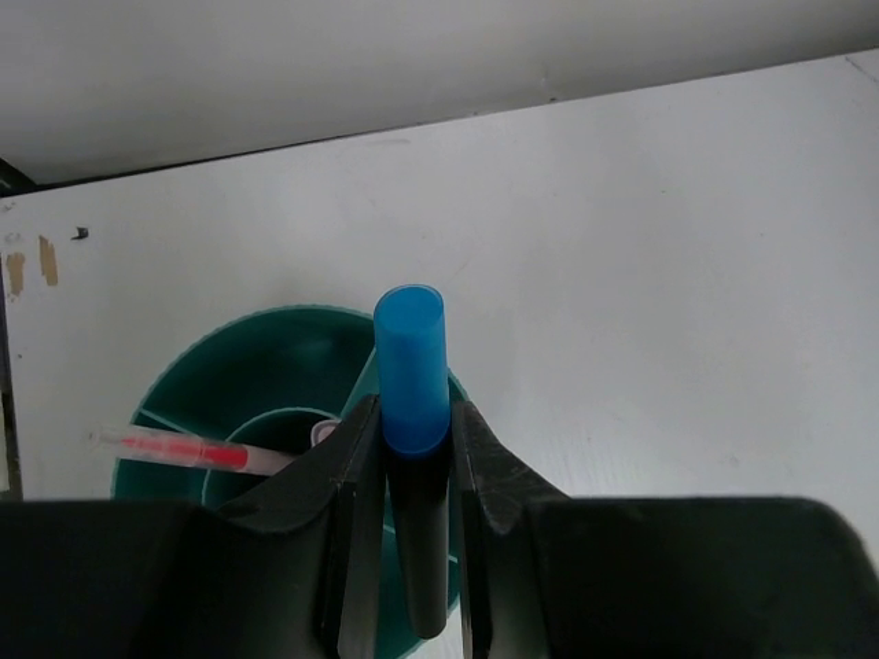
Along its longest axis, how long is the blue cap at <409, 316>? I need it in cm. 3.6
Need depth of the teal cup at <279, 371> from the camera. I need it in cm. 28.5
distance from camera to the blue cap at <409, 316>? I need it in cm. 10.5
